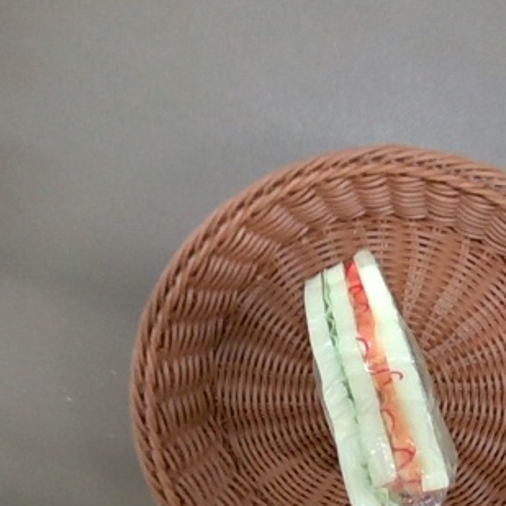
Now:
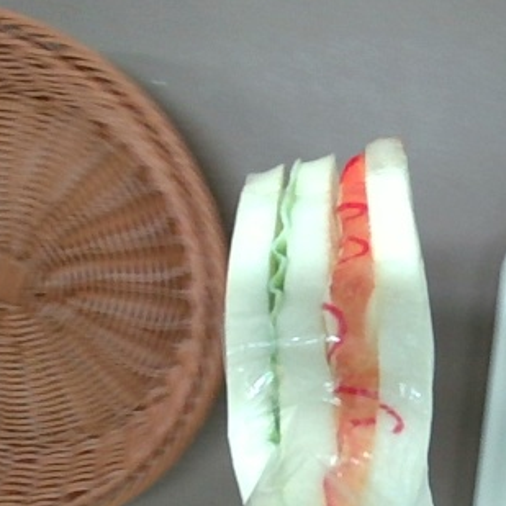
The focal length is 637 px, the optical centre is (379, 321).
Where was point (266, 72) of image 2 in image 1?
out of view
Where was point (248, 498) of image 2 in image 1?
moved
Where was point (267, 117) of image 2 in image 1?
out of view
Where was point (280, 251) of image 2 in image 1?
out of view
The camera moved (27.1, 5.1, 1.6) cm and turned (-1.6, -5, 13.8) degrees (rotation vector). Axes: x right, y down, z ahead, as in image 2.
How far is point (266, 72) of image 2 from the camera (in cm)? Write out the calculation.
Match in image 1: out of view, so can't triangulate
Depth by eye ≈ 36.8 cm
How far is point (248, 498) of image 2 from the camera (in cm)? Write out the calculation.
Match in image 1: it moved, so can't triangulate
Depth by eye ≈ 13.2 cm
